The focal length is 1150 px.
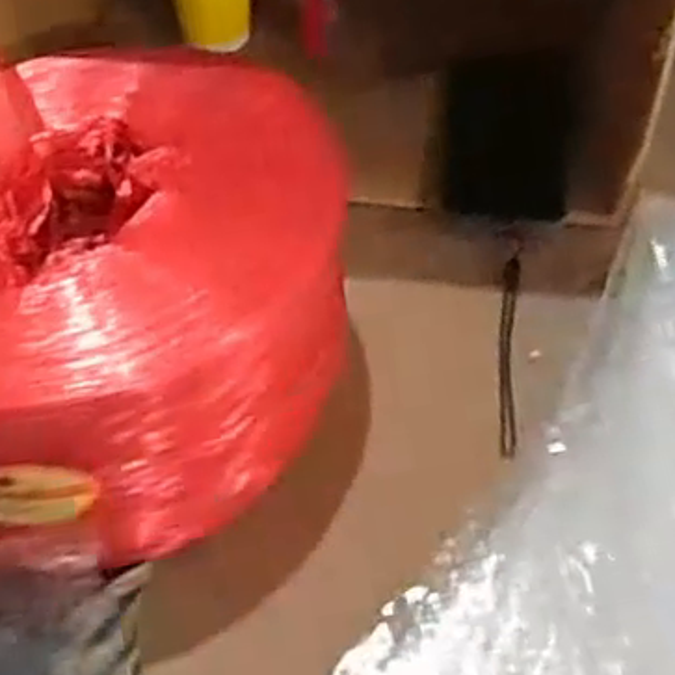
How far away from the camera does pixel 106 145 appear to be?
2.020ft

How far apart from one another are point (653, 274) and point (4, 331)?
0.341m

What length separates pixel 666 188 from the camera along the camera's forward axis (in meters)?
0.787

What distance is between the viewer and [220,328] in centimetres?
58.4

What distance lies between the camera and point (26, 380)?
50.3 cm

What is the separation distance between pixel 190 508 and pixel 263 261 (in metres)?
0.131

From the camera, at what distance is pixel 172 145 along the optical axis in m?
0.597

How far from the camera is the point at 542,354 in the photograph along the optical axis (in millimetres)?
682

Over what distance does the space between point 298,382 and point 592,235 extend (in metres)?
0.237

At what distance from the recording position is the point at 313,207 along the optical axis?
0.584m

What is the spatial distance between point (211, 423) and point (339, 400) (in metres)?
0.083

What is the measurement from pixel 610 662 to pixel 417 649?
0.084 meters

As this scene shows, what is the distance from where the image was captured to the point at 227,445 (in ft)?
1.939

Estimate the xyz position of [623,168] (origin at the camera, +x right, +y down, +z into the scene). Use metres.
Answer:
(0.170, -0.103, 0.702)

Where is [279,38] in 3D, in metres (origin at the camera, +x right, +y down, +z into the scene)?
(-0.047, -0.244, 0.917)

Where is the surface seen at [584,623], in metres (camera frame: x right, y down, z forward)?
(0.099, 0.114, 0.493)

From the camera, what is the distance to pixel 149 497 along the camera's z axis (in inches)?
23.00
